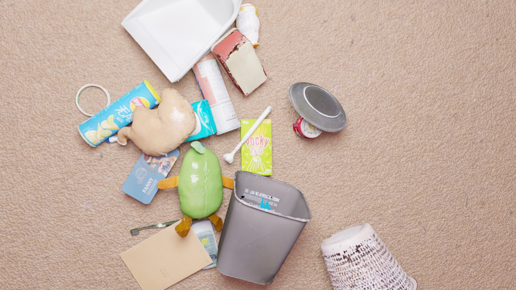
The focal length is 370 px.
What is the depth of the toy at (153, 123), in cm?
91.3
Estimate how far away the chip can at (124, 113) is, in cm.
96.0
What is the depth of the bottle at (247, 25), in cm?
98.3
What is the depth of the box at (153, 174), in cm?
98.4
